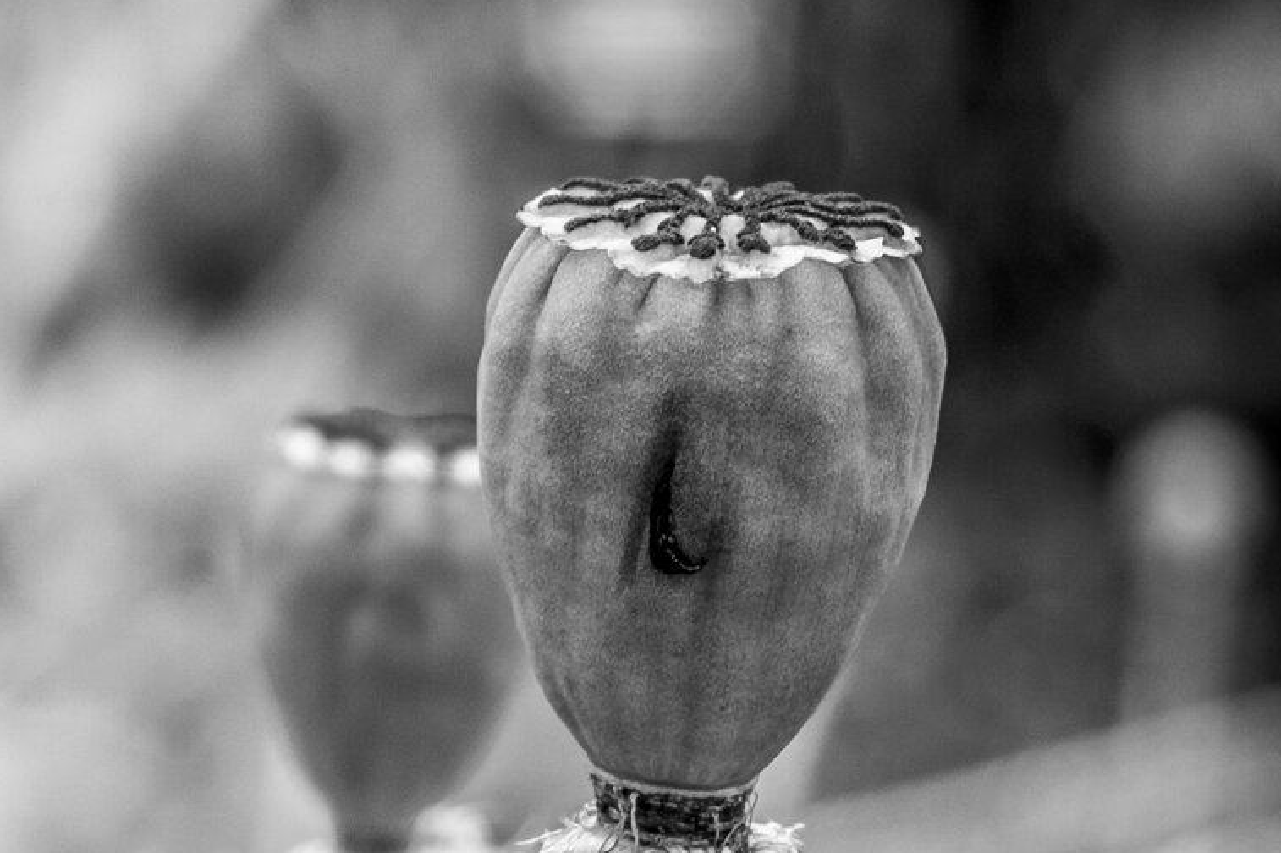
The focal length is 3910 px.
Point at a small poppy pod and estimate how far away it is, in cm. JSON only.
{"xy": [703, 457], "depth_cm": 18.1}
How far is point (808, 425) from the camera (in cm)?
18.1
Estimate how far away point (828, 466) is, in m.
0.181
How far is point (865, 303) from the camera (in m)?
0.182
